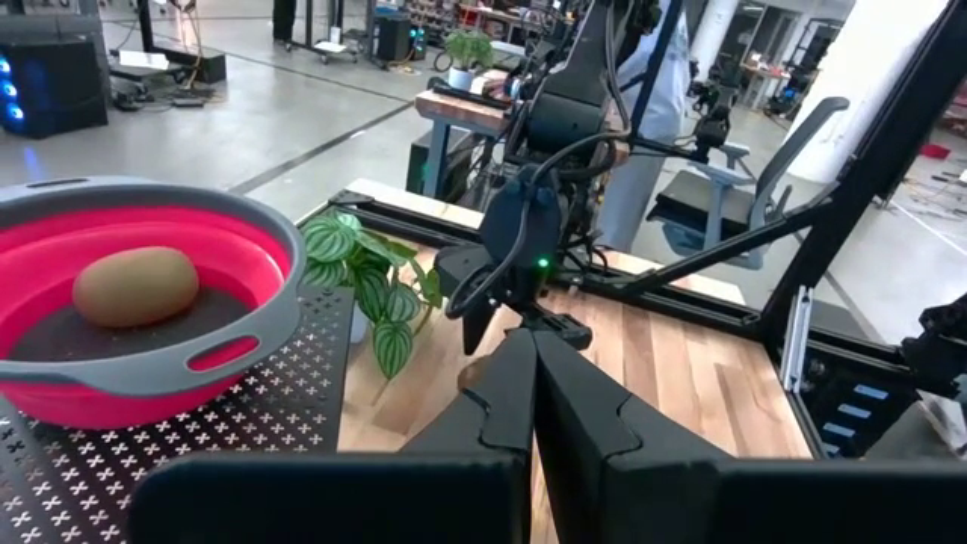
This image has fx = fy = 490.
breadth of the brownish-green oval fruit at (136, 287) (cm) = 5.0
